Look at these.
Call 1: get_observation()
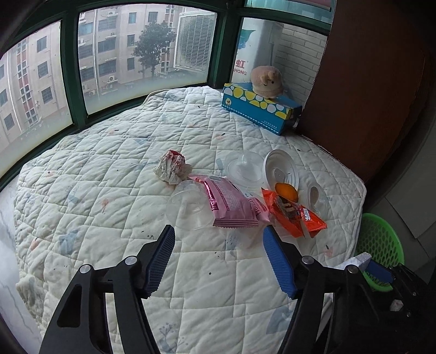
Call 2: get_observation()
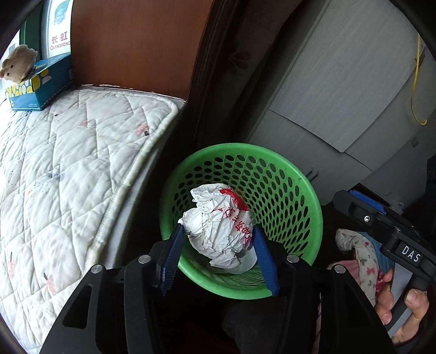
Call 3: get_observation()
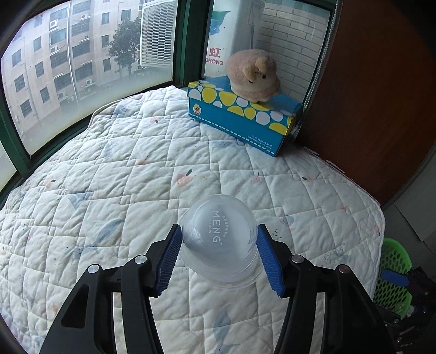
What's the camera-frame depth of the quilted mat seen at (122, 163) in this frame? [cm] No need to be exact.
Depth: 26 centimeters.

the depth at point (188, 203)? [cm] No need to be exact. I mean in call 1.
Looks like 26 centimeters.

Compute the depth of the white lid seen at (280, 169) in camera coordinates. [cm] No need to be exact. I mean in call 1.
Roughly 31 centimeters.

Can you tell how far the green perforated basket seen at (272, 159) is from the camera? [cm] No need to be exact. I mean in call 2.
It's about 32 centimeters away.

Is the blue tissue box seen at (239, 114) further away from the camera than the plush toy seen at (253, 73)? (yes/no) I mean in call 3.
Yes.

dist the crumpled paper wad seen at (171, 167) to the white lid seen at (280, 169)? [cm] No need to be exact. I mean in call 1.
Just about 20 centimeters.

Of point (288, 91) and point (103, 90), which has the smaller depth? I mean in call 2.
Point (103, 90).

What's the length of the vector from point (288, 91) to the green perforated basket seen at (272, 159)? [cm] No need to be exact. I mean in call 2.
Best guess: 27 centimeters.

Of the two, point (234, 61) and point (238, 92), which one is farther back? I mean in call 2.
Point (238, 92) is farther.

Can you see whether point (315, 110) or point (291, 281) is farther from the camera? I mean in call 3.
Point (315, 110).

